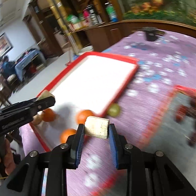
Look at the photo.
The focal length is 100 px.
Edge to edge, how wide is the green grape at [113, 109]? Answer: 2.2 centimeters
The squarer pale block at [97, 127] — depth? Answer: 11.5 centimeters
Can you tell how far the purple cloth at [172, 69] is from the camera? Answer: 21.2 centimeters
